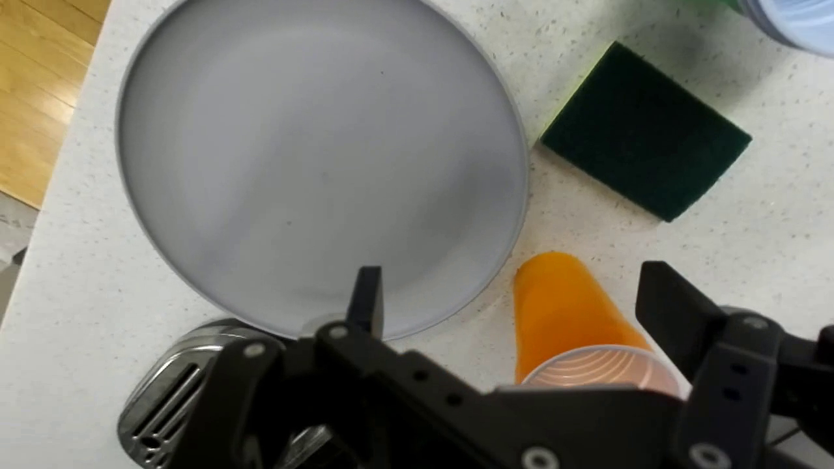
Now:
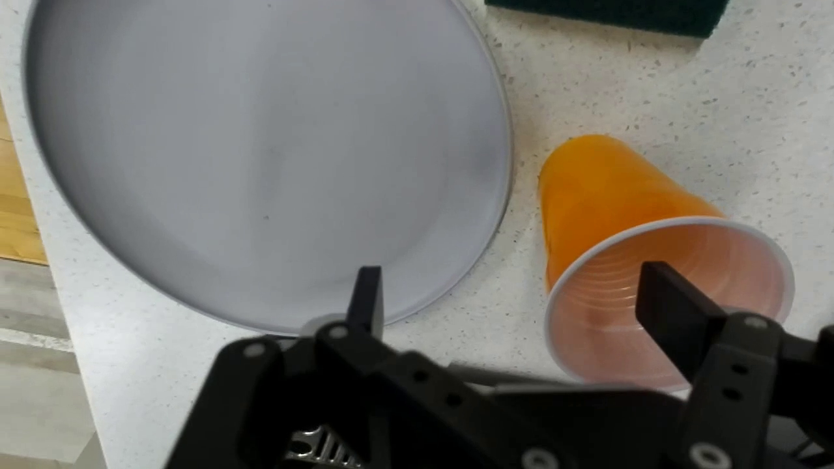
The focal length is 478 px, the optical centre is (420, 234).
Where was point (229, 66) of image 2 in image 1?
[322, 97]
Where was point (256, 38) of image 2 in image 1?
[356, 87]
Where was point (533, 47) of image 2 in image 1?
[555, 179]
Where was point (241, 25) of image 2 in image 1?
[350, 73]
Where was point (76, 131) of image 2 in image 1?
[158, 92]
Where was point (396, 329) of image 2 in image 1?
hidden
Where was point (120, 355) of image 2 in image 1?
[68, 292]
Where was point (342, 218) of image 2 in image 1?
[351, 245]
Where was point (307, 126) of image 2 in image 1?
[361, 166]
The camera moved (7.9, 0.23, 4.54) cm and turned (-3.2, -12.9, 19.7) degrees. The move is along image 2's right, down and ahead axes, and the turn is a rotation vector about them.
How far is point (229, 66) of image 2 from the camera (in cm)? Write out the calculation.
Match in image 1: (322, 97)
Lens distortion: small
Corrected for the turn = (322, 97) rotated by (3.2, 12.9, -19.7) degrees = (384, 95)
Parallax in x = 384 - 229 = 155 px
Pixels from centre = 384 - 420 = -36 px
Depth = (focal length × move right - pixels from centre × move ahead) / parallax = (478 × 7.9 - (-36) × 4.54) / 155 = (3776.2 - (-163.44)) / 155 = 3939.64 / 155 = 25.4 cm
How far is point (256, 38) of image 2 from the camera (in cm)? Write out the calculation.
Match in image 1: (356, 87)
Lens distortion: small
Corrected for the turn = (356, 87) rotated by (3.2, 12.9, -19.7) degrees = (411, 72)
Parallax in x = 411 - 256 = 155 px
Pixels from centre = 411 - 420 = -9 px
Depth = (focal length × move right - pixels from centre × move ahead) / parallax = (478 × 7.9 - (-9) × 4.54) / 155 = (3776.2 - (-40.86)) / 155 = 3817.06 / 155 = 24.6 cm
